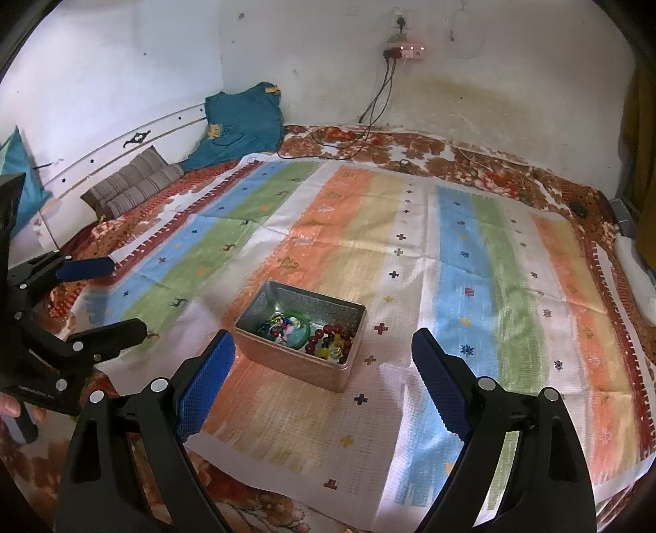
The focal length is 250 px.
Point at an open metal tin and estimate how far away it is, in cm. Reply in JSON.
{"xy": [293, 365], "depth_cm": 27.5}
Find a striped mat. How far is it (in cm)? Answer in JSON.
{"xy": [451, 246], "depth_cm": 48.5}
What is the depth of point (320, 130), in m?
1.024
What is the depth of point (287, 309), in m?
0.367
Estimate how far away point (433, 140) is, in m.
0.878
